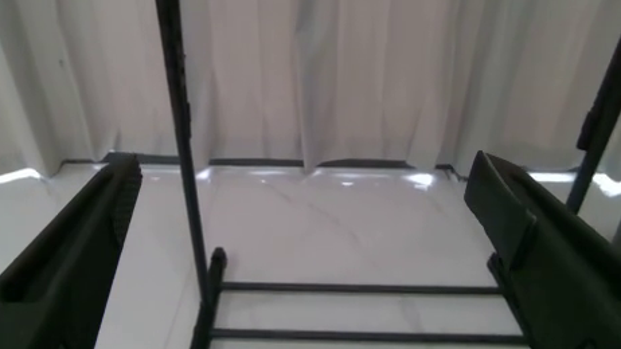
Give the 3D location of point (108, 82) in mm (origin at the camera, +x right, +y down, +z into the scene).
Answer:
(-700, -319, 1443)

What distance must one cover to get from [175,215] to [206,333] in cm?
50.3

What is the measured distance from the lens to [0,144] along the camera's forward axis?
1.395 m

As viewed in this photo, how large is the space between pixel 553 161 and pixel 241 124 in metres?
1.095

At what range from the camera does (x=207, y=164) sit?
154.4 cm

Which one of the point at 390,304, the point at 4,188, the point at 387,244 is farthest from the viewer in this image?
the point at 4,188

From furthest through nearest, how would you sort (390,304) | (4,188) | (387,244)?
1. (4,188)
2. (387,244)
3. (390,304)

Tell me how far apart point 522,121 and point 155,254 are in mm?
1239

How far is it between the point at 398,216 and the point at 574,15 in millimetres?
766

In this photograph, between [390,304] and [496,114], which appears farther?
[496,114]

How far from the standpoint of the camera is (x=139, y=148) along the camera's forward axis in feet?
5.101

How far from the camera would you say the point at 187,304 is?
1.012 metres

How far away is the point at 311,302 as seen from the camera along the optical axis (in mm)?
1034

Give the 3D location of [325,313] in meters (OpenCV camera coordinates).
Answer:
(0.033, 0.323, 1.008)

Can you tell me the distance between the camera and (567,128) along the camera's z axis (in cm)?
151.2

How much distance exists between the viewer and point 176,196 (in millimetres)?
1404

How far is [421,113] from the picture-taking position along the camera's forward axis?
150.5 cm

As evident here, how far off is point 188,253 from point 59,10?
2.866 ft

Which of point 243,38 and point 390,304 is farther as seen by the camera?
point 243,38

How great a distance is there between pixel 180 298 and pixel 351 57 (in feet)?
3.007

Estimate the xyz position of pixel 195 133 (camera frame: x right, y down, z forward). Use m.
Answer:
(-0.402, -0.142, 1.487)

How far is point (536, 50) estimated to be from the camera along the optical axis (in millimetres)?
1365

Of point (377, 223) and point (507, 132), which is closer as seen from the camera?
point (377, 223)
